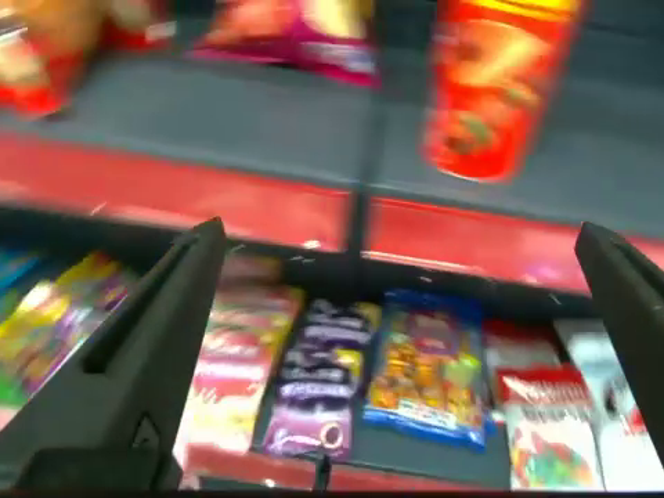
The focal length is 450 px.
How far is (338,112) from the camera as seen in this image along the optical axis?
14.34 inches

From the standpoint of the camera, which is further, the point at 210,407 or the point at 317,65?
the point at 210,407

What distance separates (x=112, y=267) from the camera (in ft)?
2.540

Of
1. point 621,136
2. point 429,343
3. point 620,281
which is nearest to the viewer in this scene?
point 620,281

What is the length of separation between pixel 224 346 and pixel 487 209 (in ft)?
1.519

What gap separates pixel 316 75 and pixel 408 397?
413 millimetres

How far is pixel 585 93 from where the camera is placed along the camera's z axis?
1.450ft

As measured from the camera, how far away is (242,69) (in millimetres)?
422

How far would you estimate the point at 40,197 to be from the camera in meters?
0.309

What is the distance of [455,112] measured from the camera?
0.279m

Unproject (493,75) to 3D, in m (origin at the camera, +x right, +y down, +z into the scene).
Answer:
(0.094, -0.100, 0.253)

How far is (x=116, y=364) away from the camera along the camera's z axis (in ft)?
0.265

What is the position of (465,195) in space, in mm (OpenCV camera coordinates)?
(83, -33, 272)

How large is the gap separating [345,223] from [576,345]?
526 mm

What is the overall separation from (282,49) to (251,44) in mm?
30

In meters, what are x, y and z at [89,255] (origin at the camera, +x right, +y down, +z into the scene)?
(-0.403, 0.011, 0.790)

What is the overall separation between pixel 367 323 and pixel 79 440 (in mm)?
637

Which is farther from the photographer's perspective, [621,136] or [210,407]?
[210,407]

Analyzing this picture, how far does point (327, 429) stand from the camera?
56.9 cm

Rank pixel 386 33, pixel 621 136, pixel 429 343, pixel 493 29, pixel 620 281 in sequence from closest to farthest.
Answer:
pixel 620 281, pixel 493 29, pixel 621 136, pixel 386 33, pixel 429 343

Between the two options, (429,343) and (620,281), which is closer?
(620,281)

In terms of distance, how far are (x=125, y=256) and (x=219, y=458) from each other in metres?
0.396

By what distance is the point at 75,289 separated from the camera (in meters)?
0.725
